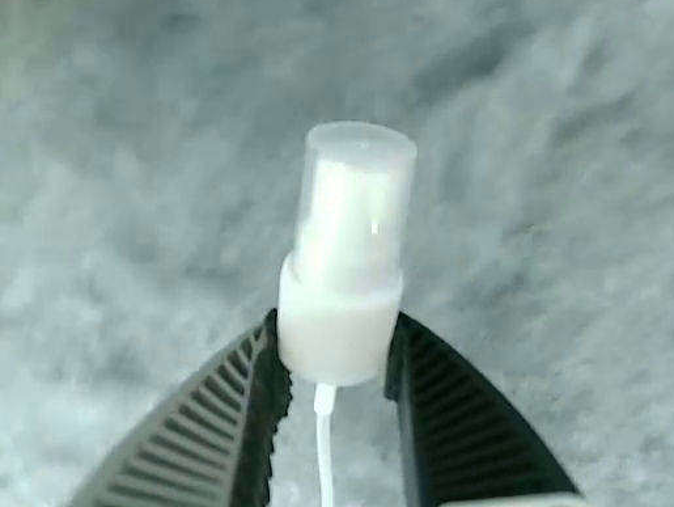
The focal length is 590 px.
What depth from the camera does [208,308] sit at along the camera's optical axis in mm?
188

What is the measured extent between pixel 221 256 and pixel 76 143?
0.164ft

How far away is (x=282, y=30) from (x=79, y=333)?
0.377ft

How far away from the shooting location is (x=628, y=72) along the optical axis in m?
0.149

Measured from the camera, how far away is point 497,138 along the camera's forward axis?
0.523ft

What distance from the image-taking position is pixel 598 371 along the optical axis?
0.188 metres

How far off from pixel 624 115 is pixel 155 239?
0.136m

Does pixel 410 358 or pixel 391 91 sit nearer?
pixel 410 358

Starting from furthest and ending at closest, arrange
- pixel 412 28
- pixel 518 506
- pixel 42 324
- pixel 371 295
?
pixel 42 324
pixel 412 28
pixel 371 295
pixel 518 506

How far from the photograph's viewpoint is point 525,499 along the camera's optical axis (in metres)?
0.080

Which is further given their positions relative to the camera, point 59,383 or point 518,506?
point 59,383

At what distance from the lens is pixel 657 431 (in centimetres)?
19.6

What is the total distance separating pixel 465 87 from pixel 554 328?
0.263ft

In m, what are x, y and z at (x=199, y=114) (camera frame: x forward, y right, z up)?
(0.163, -0.037, 0.038)

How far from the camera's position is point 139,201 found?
175mm

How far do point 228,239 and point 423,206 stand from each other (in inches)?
2.30

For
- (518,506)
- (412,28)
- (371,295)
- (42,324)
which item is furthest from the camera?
(42,324)

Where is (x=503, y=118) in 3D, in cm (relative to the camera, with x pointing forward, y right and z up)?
(15.7, 4.4, 3.6)

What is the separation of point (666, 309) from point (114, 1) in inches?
7.01

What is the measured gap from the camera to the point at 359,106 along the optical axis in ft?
0.522

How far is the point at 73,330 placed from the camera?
7.64 inches

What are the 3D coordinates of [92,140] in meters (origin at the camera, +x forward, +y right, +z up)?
(0.168, -0.068, 0.031)

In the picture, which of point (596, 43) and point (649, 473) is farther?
point (649, 473)
